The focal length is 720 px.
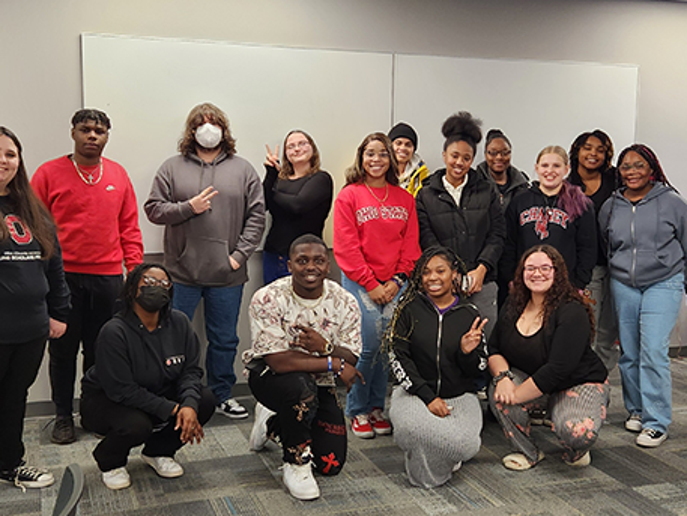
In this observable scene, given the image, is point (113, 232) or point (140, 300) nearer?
point (140, 300)

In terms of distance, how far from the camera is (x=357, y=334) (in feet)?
10.5

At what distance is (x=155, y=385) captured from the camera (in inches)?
119

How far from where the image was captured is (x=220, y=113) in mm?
3965

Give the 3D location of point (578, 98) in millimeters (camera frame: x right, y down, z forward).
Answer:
(1633, -1109, 5023)

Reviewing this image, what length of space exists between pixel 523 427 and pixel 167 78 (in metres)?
2.70

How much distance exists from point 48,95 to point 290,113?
1.36m

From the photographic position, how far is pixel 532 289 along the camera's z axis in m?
3.37

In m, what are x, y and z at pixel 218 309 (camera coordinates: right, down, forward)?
(-0.69, 0.28, 4.03)

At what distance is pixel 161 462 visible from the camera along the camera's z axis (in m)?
3.14

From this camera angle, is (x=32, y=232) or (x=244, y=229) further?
(x=244, y=229)

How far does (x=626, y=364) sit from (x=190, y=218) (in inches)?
96.0

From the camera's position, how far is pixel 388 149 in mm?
3706

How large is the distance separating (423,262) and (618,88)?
8.69 ft

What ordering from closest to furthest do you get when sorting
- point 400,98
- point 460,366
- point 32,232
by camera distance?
point 32,232, point 460,366, point 400,98

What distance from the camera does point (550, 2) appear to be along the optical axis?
4903 millimetres

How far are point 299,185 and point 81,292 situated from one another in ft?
4.23

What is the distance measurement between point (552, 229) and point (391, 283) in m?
0.88

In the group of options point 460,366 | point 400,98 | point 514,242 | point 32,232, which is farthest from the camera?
point 400,98

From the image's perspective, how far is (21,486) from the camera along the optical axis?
3.00 meters

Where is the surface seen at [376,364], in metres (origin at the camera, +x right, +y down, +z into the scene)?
(0.17, 0.56, 3.81)

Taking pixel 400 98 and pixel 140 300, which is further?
pixel 400 98

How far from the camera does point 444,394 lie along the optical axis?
3263mm
